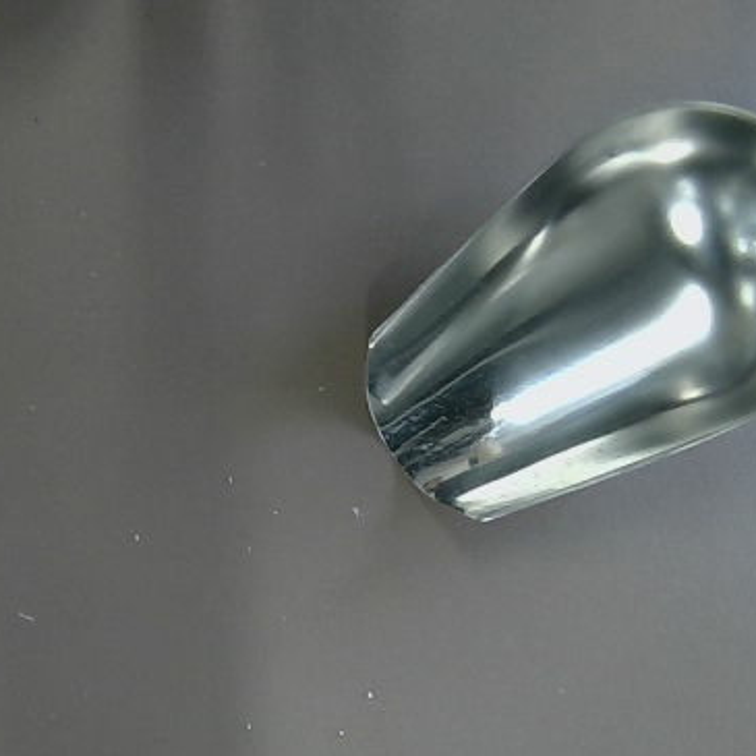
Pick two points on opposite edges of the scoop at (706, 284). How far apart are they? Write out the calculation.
True size ≈ 9.4 cm
Edge pixels: (642, 116), (755, 410)
Apparent size = √((755 − 642)² + (410 − 116)²) = 315 px
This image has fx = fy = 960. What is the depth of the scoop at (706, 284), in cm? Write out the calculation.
Distance = focal length × true size / apparent size = 960 × 9.4 / 315 = 28.6 cm
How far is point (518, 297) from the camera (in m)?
0.293
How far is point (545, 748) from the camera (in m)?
0.324
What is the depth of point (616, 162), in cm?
28.6
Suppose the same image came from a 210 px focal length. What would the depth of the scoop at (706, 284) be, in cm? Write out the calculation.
Distance = focal length × true size / apparent size = 210 × 9.4 / 315 = 6.3 cm
